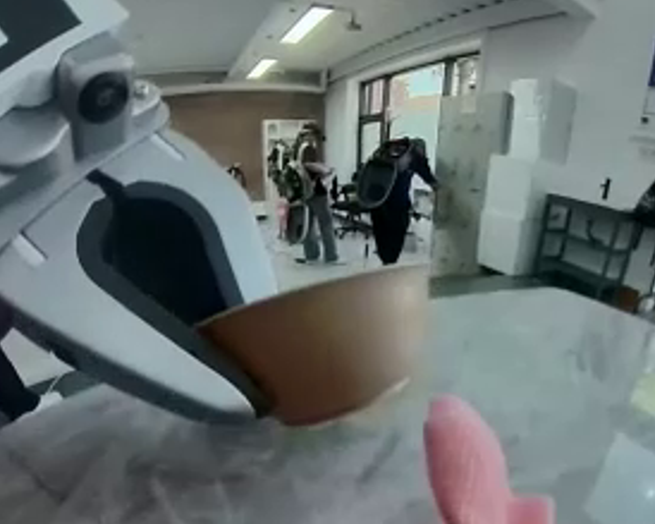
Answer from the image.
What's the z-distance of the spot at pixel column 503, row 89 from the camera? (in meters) Close to 3.45 m.
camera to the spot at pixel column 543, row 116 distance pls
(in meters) 2.64 m from the camera.
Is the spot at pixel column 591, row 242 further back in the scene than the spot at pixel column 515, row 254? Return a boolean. False
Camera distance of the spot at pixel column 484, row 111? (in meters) Roughly 3.21 m.
